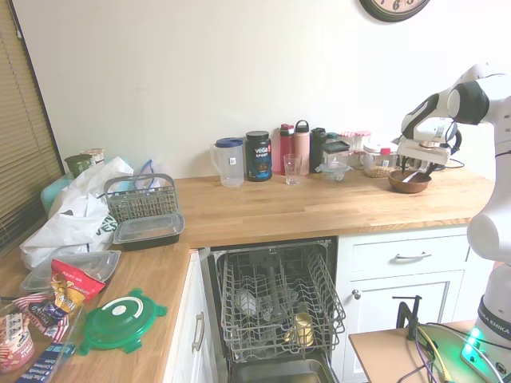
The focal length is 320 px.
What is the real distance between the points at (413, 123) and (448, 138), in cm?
14.6
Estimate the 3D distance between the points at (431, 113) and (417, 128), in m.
0.12
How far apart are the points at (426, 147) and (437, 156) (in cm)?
6.5
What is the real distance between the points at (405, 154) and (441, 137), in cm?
21.2
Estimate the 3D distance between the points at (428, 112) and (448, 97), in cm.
7.5
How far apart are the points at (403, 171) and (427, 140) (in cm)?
25.1
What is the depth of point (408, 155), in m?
1.32
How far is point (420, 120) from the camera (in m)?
1.05
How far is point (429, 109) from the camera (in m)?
0.99
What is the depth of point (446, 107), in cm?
94.1
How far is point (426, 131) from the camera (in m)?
1.12
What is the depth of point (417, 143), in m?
1.27
